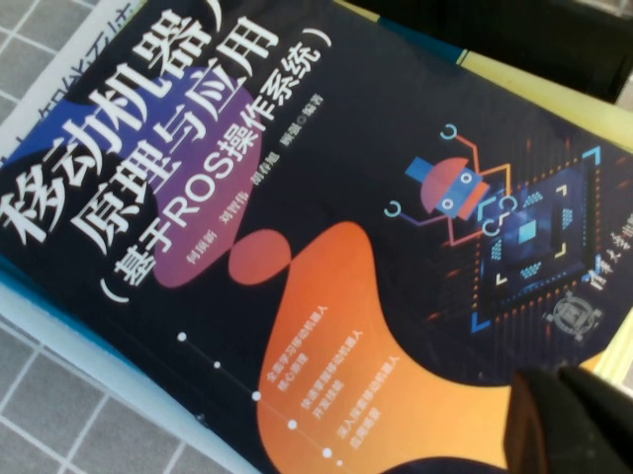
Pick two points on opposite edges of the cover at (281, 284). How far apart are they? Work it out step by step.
Actual size ≈ 17.3 cm
Opposite edges: (183, 403), (461, 69)
Apparent size = √((461 - 183)² + (403 - 69)²) = 435 px
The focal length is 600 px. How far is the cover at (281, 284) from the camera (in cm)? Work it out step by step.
Depth = focal length · actual size / apparent size = 600 · 17.3 / 435 = 23.9 cm
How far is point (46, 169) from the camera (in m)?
0.262
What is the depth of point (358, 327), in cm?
22.0
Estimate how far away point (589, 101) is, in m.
0.251
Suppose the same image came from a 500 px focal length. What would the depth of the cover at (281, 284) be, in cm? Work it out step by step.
Depth = focal length · actual size / apparent size = 500 · 17.3 / 435 = 19.9 cm
